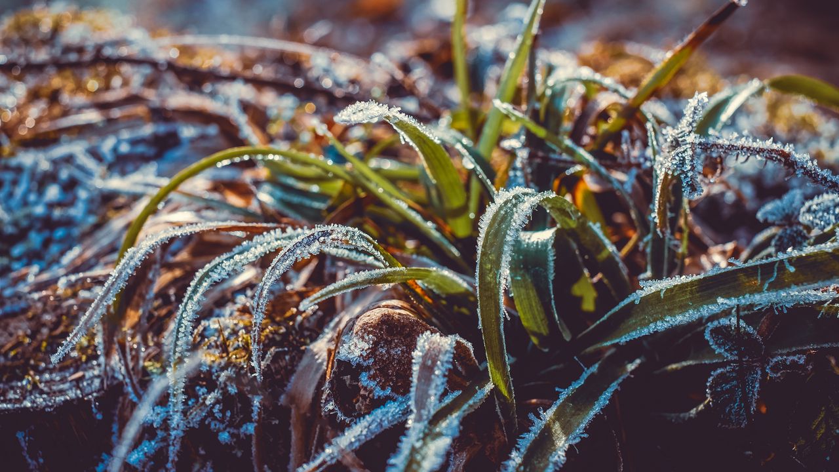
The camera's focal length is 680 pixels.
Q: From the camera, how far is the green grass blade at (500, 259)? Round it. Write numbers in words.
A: Fifteen centimetres
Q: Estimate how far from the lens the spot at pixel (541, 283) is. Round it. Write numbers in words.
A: Seventeen centimetres
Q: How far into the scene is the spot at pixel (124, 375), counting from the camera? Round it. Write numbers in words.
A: Eighteen centimetres
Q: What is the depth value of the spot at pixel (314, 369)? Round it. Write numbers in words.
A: Eighteen centimetres
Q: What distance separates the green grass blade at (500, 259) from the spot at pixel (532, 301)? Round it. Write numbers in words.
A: Two centimetres
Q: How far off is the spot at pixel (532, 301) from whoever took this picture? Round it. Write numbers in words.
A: Seventeen centimetres
